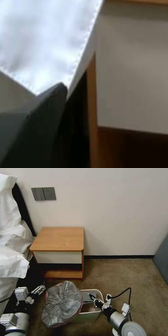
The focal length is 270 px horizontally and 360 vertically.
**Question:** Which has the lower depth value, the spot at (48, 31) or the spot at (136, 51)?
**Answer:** spot at (48, 31)

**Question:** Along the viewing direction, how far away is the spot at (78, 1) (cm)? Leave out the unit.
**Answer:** 10.6

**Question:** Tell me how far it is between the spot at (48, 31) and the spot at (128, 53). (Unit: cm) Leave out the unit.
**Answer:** 27.2

